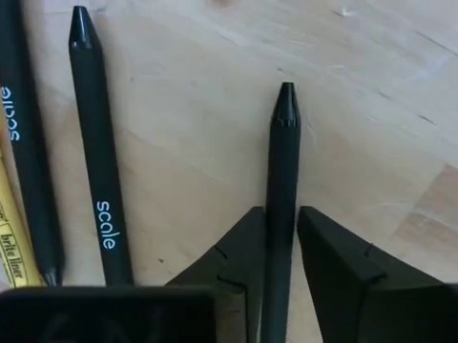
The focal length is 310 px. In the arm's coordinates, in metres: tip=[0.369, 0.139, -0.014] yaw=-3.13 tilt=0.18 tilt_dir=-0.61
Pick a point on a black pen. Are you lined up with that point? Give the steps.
Black pen: at (281, 181)
Where the gripper would land: (288, 223)
Offset right in the image ≈ -0.003 m
Offset up in the image ≈ 0.016 m
Image right, in the arm's axes = (cos(yaw), sin(yaw)) = (cos(-3.13), sin(-3.13)) = (-1.000, -0.012)
Image up, in the arm's axes = (-sin(yaw), cos(yaw)) = (0.012, -1.000)
Move = offset right · image right + offset up · image up = -0.003 · (-1.000, -0.012) + 0.016 · (0.012, -1.000) = (0.003, -0.016) m
Goal = tip + move = (0.369, 0.139) + (0.003, -0.016) = (0.372, 0.123) m
Length of the move = √(0.003² + (-0.016)²) = 0.016 m
Lined up (within 0.02 m)? 0.016 < 0.02, so yes
